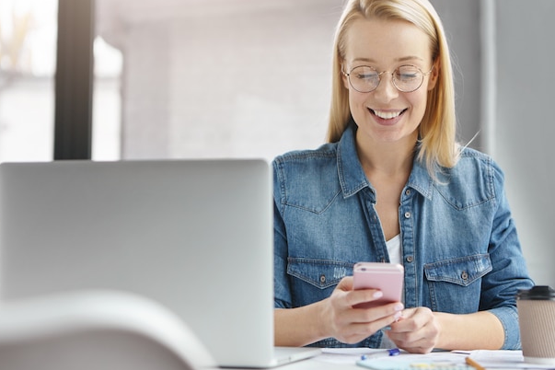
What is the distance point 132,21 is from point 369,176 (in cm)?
186

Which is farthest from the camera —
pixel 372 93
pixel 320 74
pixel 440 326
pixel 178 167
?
pixel 320 74

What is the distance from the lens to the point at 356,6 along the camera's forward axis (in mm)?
1765

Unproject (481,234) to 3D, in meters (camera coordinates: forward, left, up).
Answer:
(1.70, -0.49, -0.12)

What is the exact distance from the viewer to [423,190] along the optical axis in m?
1.73

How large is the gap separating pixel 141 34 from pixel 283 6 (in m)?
0.67

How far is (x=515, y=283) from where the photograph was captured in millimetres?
1636

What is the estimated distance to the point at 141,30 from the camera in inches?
128

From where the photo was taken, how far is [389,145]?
70.1 inches

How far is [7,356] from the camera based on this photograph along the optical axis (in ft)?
1.40

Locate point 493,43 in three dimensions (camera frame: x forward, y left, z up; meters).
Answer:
(2.57, -0.79, 0.52)

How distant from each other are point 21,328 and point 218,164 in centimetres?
63

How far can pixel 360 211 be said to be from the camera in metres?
1.75

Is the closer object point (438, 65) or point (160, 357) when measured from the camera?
point (160, 357)

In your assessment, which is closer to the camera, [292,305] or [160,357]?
[160,357]

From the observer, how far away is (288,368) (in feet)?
3.48

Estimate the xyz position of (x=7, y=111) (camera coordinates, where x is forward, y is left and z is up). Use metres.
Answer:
(3.15, 1.21, 0.33)

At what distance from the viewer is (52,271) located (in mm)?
1054

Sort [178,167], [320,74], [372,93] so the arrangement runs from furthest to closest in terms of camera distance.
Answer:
[320,74] > [372,93] > [178,167]

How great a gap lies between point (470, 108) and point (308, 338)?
4.92ft

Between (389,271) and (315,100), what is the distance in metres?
2.08

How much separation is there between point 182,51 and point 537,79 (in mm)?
1553

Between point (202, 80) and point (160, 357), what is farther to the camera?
point (202, 80)
